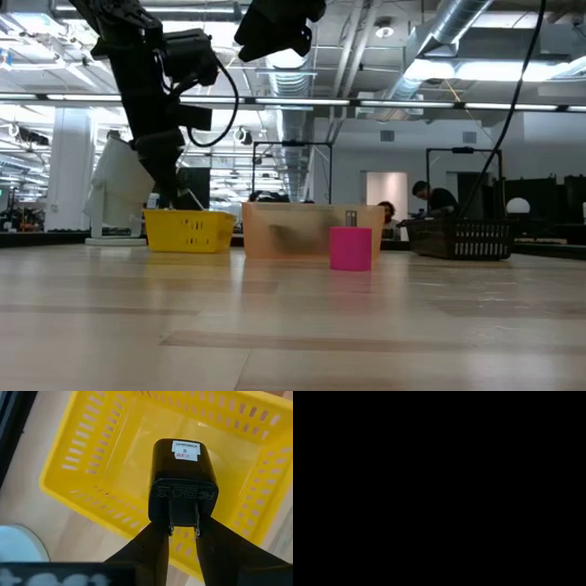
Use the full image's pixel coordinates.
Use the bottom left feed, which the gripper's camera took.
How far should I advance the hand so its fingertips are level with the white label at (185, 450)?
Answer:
That'd be 13 mm.
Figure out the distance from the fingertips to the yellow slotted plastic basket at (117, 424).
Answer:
Distance is 121 mm.
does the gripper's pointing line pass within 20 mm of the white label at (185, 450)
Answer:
no
